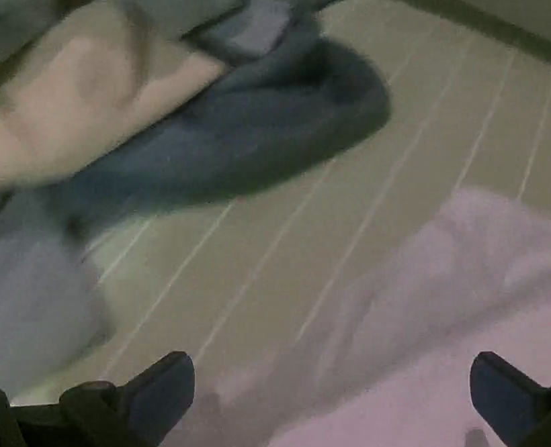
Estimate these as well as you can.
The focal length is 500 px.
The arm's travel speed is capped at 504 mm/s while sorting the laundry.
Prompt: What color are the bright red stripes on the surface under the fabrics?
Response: They are whitish, not red

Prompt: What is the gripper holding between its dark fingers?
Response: Nothing

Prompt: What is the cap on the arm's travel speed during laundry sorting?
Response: The arm's travel speed is capped at 504 mm/s.

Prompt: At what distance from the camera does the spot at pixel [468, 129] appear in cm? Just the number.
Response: 31.5

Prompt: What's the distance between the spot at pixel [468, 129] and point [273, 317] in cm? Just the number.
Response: 18.5

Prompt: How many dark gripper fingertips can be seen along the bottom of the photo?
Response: Two

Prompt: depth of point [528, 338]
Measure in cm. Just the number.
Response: 22.5

